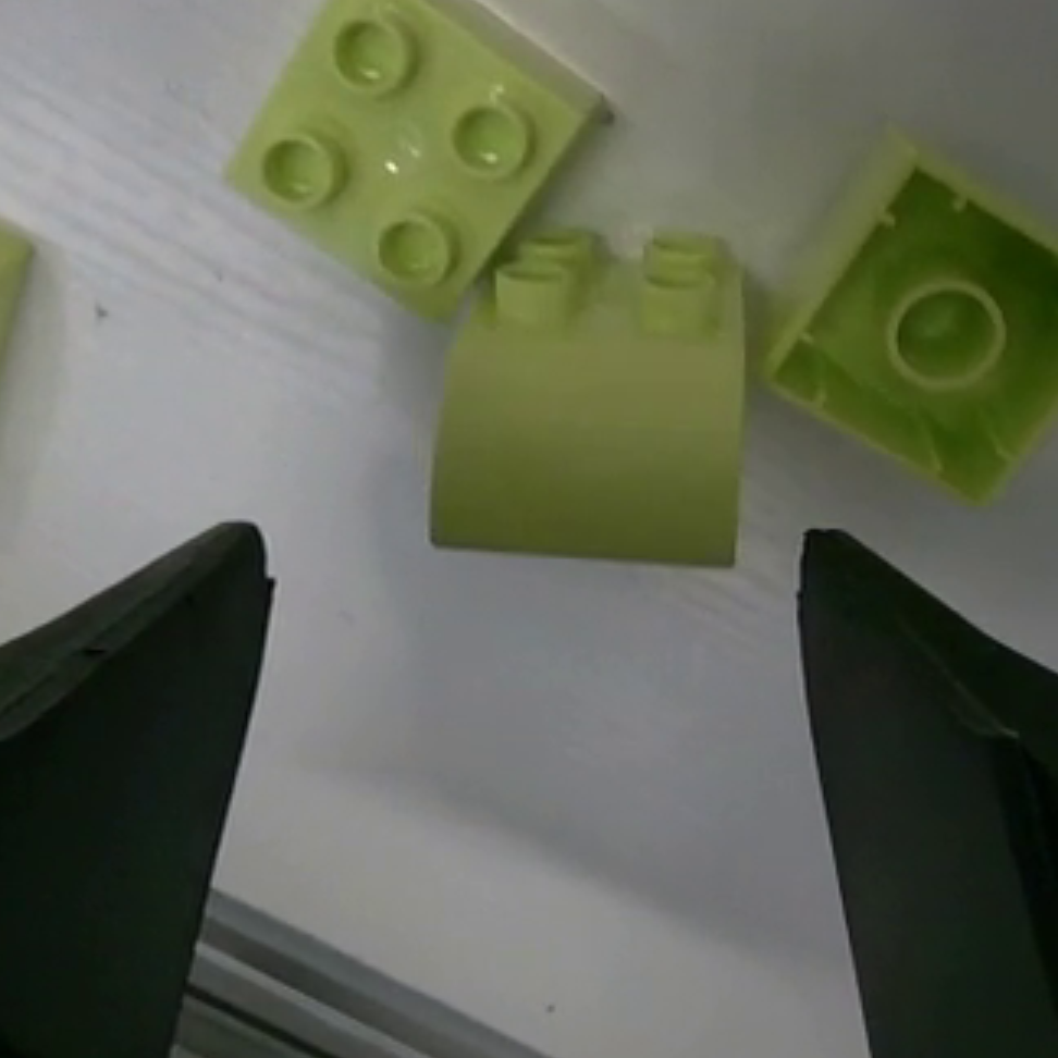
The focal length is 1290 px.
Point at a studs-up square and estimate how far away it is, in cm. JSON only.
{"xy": [413, 128], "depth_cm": 14.6}
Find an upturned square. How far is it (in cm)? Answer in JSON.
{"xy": [948, 311], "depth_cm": 14.6}
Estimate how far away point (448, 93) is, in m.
0.144
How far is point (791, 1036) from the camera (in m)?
0.212
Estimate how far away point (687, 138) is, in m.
0.160
